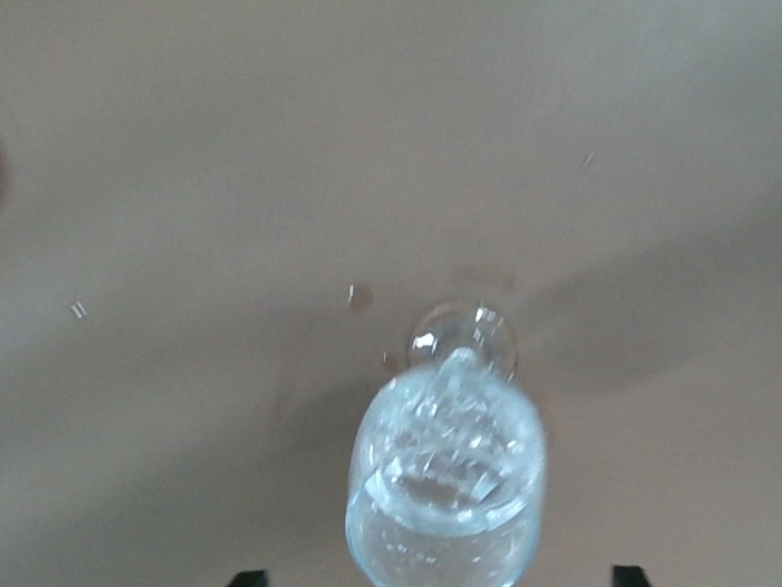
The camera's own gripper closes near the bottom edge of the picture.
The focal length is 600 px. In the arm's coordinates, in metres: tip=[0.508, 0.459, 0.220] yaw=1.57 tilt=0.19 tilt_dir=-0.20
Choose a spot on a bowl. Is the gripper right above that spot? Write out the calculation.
Bowl: pixel (442, 524)
Spot straight below the gripper: (459, 456)
Gap right in the picture ≈ -0.006 m
Gap up in the picture ≈ -0.022 m
Picture right, in the arm's axes = (cos(yaw), sin(yaw)) = (cos(1.57), sin(1.57)) = (0.001, 1.000)
Picture up, in the arm's axes = (-sin(yaw), cos(yaw)) = (-1.000, 0.001)
Move = gap right × picture right + gap up × picture up = -0.006 × (0.001, 1.000) + (-0.022) × (-1.000, 0.001) = (0.022, -0.006) m
Target = tip + move = (0.508, 0.459) + (0.022, -0.006) = (0.530, 0.453) m
Distance to move = √(0.022² + (-0.006)²) = 0.023 m
Lined up (within 0.02 m)? 0.023 ≥ 0.02, so no
